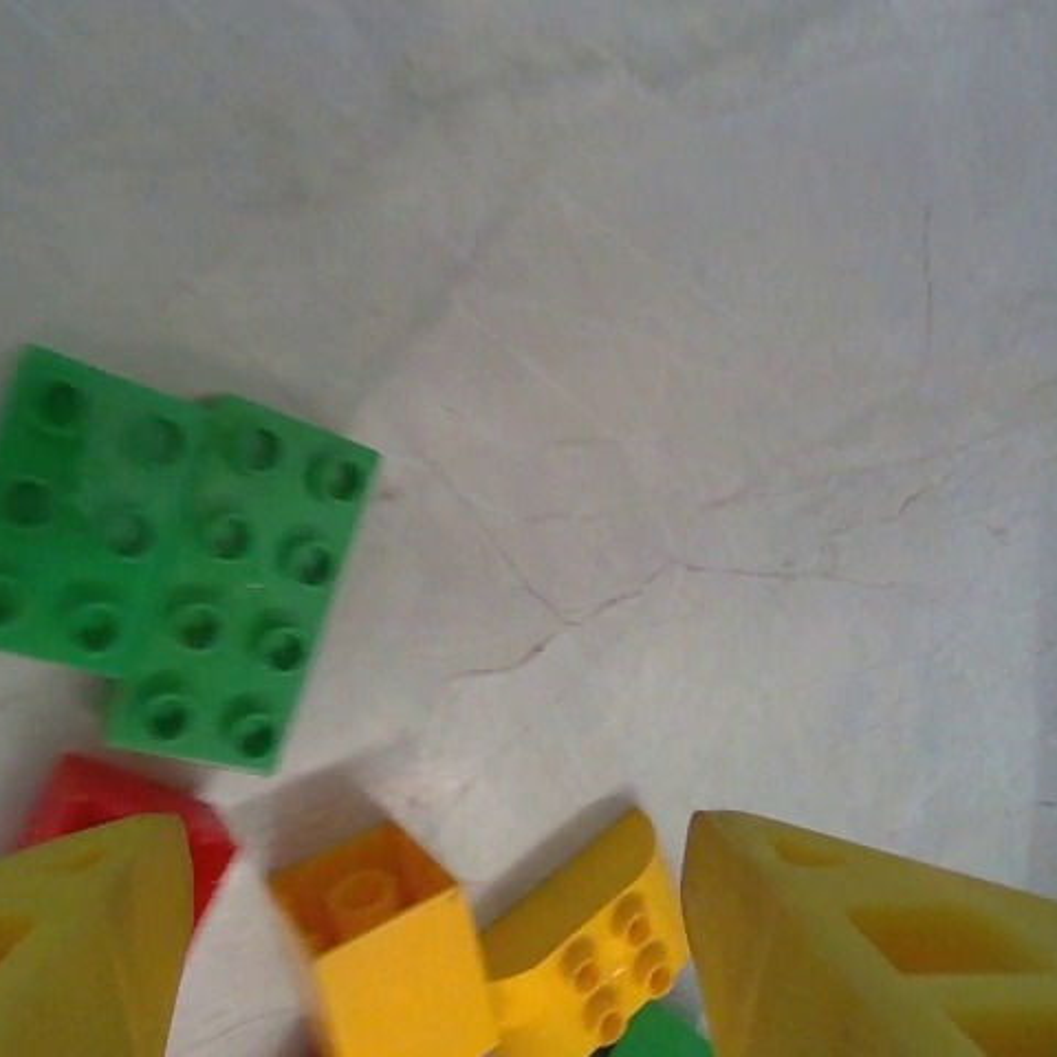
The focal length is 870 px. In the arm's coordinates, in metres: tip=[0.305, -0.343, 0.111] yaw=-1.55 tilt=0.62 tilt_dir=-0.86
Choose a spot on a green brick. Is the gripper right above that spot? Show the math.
Green brick: at (276, 496)
Spot straight below the gripper: (242, 705)
Error right in the image ≈ 0.006 m
Error up in the image ≈ 0.037 m
Image right, in the arm's axes = (cos(yaw), sin(yaw)) = (cos(-1.55), sin(-1.55)) = (0.021, -1.000)
Image up, in the arm's axes = (-sin(yaw), cos(yaw)) = (1.000, 0.021)
Move = error right × image right + error up × image up = 0.006 × (0.021, -1.000) + 0.037 × (1.000, 0.021) = (0.037, -0.005) m
Goal = tip + move = (0.305, -0.343) + (0.037, -0.005) = (0.342, -0.348) m
Length of the move = √(0.037² + (-0.005)²) = 0.037 m
Lined up (within 0.02 m)? 0.037 ≥ 0.02, so no
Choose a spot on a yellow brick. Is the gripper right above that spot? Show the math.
Yellow brick: at (589, 947)
Spot straight below the gripper: (242, 705)
Error right in the image ≈ 0.080 m
Error up in the image ≈ -0.069 m
Image right, in the arm's axes = (cos(yaw), sin(yaw)) = (cos(-1.55), sin(-1.55)) = (0.021, -1.000)
Image up, in the arm's axes = (-sin(yaw), cos(yaw)) = (1.000, 0.021)
Move = error right × image right + error up × image up = 0.080 × (0.021, -1.000) + (-0.069) × (1.000, 0.021) = (-0.067, -0.081) m
Goal = tip + move = (0.305, -0.343) + (-0.067, -0.081) = (0.238, -0.424) m
Length of the move = √((-0.067)² + (-0.081)²) = 0.105 m
Lined up (within 0.02 m)? 0.105 ≥ 0.02, so no
